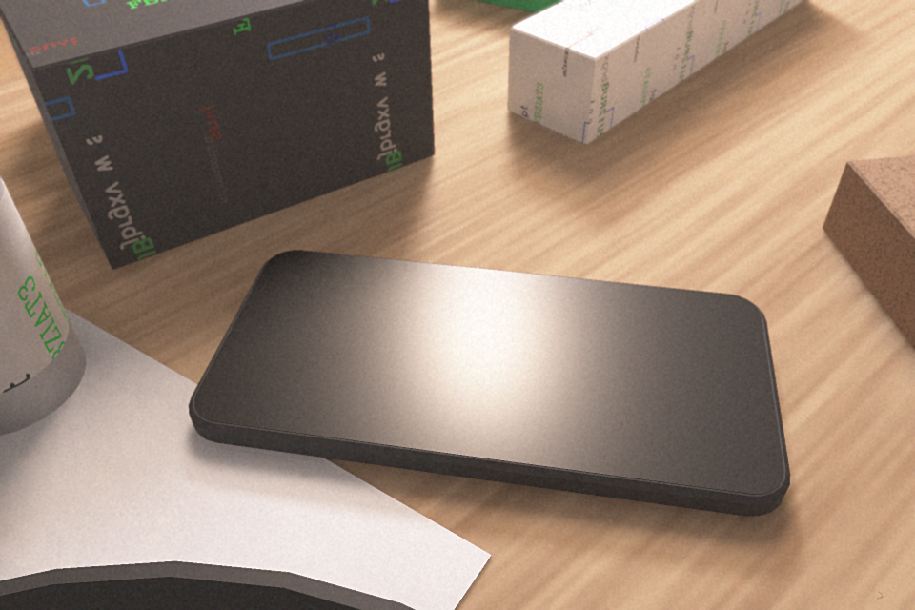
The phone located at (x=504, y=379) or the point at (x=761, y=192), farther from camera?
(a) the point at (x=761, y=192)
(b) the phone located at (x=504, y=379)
a
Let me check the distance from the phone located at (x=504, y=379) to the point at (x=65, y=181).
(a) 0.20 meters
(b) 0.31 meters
a
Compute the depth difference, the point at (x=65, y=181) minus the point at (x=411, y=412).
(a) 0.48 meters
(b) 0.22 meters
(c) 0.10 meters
c
